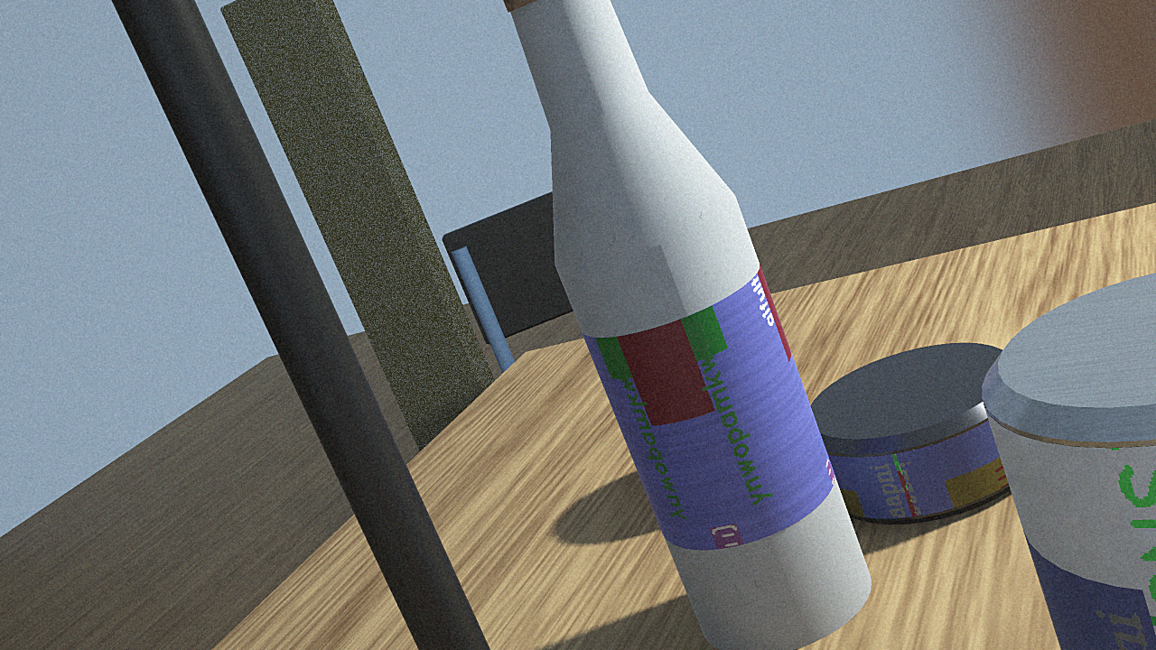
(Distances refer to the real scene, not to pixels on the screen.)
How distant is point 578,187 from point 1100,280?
33.0 centimetres

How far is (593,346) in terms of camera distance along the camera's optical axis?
373 millimetres

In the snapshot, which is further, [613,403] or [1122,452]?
[613,403]

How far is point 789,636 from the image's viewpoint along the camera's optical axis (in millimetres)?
380

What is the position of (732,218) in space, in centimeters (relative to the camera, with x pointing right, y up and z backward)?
(4.6, 3.2, -36.1)

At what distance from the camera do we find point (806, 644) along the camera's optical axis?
0.38 meters

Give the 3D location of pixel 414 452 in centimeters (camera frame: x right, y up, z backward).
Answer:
(-52.7, -41.1, -387.7)

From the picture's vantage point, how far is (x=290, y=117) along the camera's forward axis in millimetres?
3259

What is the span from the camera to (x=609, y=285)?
35.4 cm

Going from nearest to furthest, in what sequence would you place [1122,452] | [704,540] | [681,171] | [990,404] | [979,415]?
[1122,452] → [990,404] → [681,171] → [704,540] → [979,415]

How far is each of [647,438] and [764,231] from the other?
15.044 ft

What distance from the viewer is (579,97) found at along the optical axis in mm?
351

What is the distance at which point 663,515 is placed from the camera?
1.267 feet

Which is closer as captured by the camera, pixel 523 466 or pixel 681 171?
pixel 681 171

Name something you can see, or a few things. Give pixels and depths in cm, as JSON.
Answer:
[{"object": "can", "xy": [913, 435], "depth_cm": 41.3}]

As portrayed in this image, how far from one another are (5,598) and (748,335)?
14.090 ft

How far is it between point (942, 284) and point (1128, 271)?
102mm

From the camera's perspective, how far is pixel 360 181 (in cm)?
324.9
